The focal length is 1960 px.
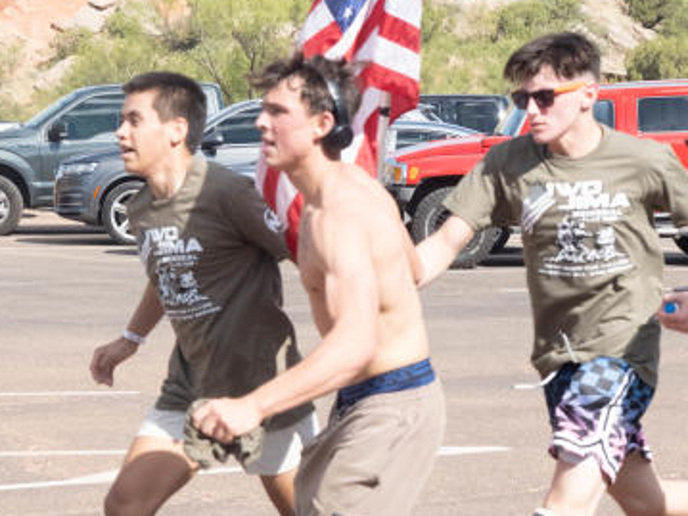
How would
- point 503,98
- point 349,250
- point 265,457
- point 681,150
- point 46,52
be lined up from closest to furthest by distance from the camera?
point 349,250 < point 265,457 < point 681,150 < point 503,98 < point 46,52

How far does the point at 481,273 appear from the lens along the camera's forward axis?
841 inches

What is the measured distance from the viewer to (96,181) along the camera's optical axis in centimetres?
2489

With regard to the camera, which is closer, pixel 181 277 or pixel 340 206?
pixel 340 206

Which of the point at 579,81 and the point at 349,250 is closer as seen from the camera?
the point at 349,250

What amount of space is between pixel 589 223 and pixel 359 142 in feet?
2.55

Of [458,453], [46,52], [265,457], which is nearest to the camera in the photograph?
[265,457]

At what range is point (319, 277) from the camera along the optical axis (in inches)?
183

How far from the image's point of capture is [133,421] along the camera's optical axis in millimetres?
10639

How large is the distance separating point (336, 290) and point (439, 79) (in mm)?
47032

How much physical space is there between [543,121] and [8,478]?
415cm

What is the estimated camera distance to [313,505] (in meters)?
4.66

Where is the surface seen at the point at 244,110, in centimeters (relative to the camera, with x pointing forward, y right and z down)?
(2567, -131, -193)

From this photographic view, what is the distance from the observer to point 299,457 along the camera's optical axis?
5.46 meters

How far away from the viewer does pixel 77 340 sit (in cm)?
1452

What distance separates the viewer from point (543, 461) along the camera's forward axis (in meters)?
9.36

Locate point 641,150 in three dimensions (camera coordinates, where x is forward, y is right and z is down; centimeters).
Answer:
(566, 85, -31)

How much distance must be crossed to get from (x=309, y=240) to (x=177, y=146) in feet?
3.28

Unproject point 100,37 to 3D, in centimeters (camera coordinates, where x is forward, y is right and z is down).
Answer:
(5771, -719, -651)

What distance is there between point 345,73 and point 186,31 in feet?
141

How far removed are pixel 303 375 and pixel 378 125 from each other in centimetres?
208

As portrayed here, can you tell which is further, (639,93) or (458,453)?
(639,93)

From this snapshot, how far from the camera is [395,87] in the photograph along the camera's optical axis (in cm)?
647
